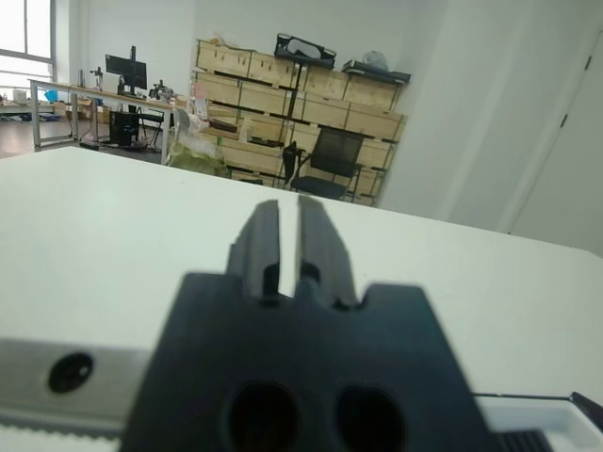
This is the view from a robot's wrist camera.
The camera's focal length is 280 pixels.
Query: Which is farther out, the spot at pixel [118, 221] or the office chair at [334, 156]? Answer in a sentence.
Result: As for the spot at pixel [118, 221] and the office chair at [334, 156], the farther away is the office chair at [334, 156].
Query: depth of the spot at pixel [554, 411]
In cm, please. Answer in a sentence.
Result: The estimated depth of the spot at pixel [554, 411] from the camera is 18.4 cm.
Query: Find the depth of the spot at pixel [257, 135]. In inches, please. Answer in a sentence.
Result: Relative to the camera, the spot at pixel [257, 135] sits at a depth of 109.6 in.
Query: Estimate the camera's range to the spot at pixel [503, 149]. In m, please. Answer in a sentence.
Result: The spot at pixel [503, 149] is at a depth of 2.318 m.
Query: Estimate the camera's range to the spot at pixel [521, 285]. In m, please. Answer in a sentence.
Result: The spot at pixel [521, 285] lies at roughly 0.428 m from the camera.
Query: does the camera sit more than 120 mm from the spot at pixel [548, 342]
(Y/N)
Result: Y
